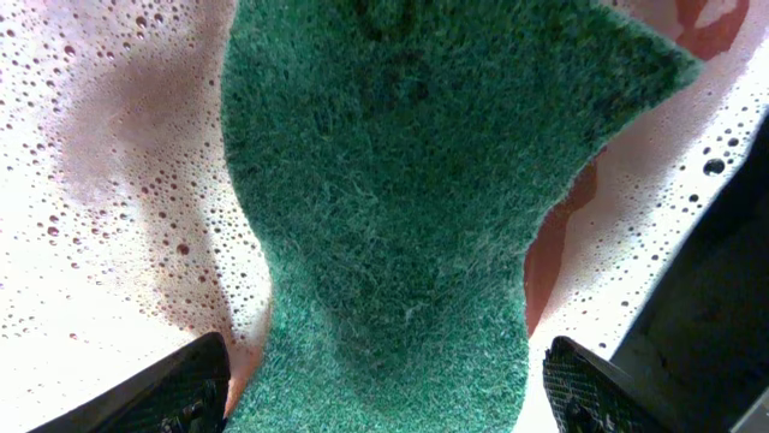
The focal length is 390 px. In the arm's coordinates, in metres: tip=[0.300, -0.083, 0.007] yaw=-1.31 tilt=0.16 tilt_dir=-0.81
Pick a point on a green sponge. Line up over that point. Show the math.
Green sponge: at (385, 217)
Spot straight below the gripper: (382, 355)
Offset right in the picture: about 0.000 m
Offset up in the picture: about 0.037 m
Picture right, in the arm's axes = (cos(yaw), sin(yaw)) = (cos(-1.31), sin(-1.31)) = (0.258, -0.966)
Picture up, in the arm's axes = (-sin(yaw), cos(yaw)) = (0.966, 0.258)
Move = offset right * picture right + offset up * picture up = 0.000 * (0.258, -0.966) + 0.037 * (0.966, 0.258) = (0.036, 0.010) m
Target = tip + move = (0.300, -0.083) + (0.036, 0.010) = (0.336, -0.073) m
Length of the move = sqrt(0.036^2 + 0.010^2) = 0.037 m
Lined up before the move (within 0.02 m)? 0.037 >= 0.02, so no
